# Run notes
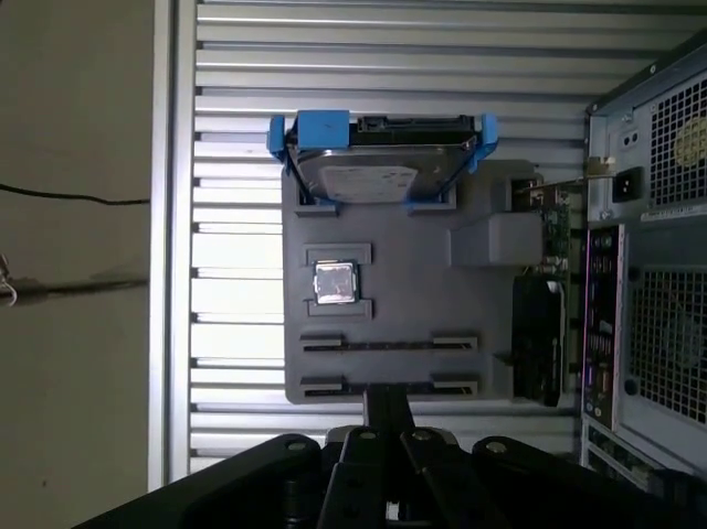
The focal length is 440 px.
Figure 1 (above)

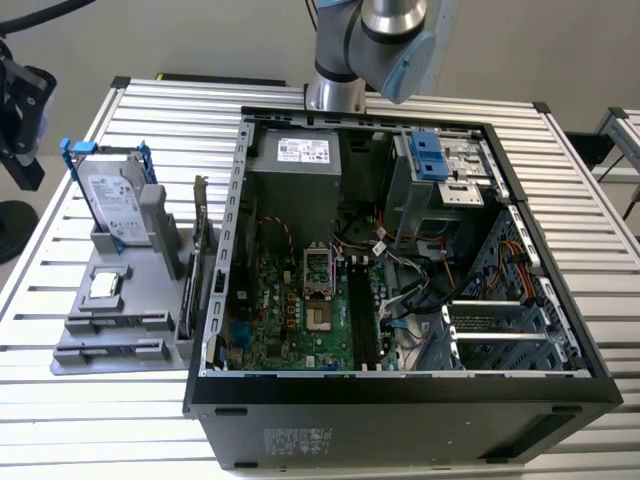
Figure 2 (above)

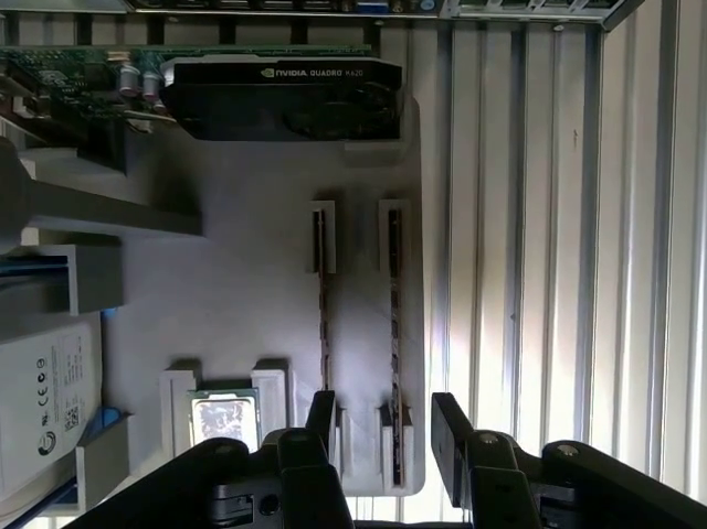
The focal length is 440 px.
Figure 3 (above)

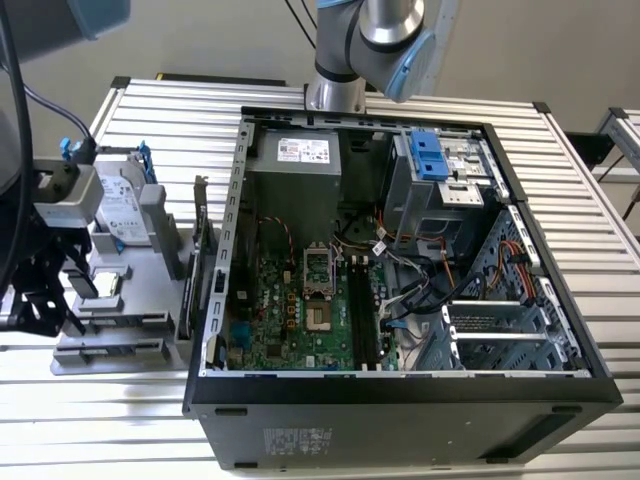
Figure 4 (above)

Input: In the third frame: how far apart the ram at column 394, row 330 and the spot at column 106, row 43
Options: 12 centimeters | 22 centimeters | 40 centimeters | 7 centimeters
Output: 22 centimeters
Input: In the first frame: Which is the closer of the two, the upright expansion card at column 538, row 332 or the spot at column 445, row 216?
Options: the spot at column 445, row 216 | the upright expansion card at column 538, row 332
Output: the upright expansion card at column 538, row 332
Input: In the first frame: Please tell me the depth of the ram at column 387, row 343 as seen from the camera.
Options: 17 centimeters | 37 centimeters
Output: 37 centimeters
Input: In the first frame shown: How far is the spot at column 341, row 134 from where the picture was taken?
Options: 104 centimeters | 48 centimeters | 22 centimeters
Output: 22 centimeters
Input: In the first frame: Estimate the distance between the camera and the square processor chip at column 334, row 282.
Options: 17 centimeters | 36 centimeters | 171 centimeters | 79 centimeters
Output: 36 centimeters
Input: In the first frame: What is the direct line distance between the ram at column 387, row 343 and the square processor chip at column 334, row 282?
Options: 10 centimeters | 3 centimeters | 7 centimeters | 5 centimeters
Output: 7 centimeters
